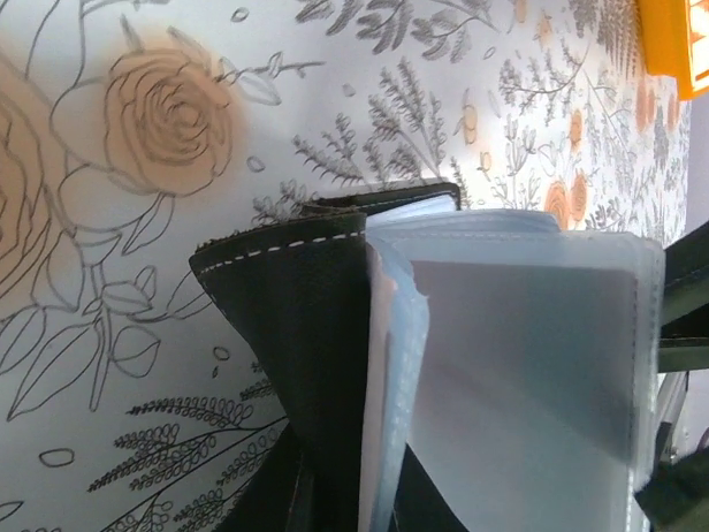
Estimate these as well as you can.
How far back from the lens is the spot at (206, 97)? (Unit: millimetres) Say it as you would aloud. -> Ninety-five millimetres
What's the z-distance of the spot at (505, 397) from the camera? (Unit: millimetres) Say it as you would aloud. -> One hundred millimetres
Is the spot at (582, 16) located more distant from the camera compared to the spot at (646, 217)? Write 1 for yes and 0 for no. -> 0
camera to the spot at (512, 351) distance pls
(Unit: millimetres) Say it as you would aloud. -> Ninety-seven millimetres
